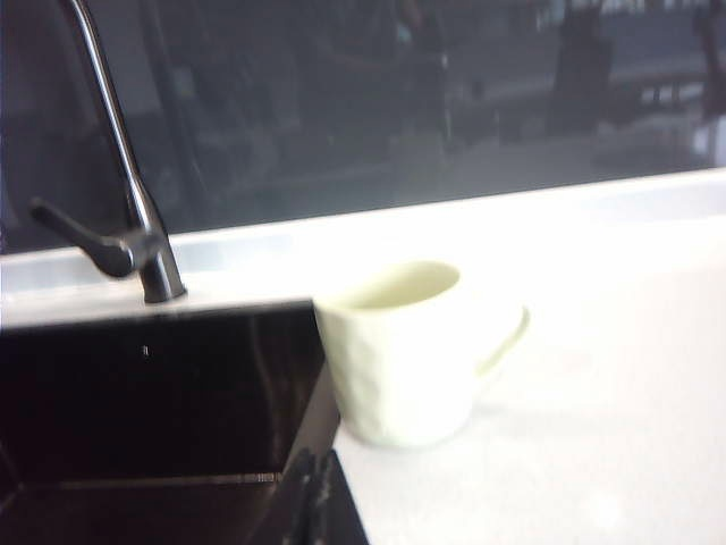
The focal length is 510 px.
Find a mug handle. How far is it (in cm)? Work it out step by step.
Position in the image: (490, 362)
Opposite edges: (478, 380), (528, 310)
Size in the image = √((528 - 478)² + (380 - 310)²) = 86 px
Real size ≈ 5.1 cm
Distance = focal length × real size / size in the image = 510 × 5.1 / 86 = 30.2 cm
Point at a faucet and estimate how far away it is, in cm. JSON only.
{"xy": [142, 250], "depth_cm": 54.2}
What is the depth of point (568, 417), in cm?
30.3
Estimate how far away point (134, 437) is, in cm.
55.7
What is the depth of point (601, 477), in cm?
25.7
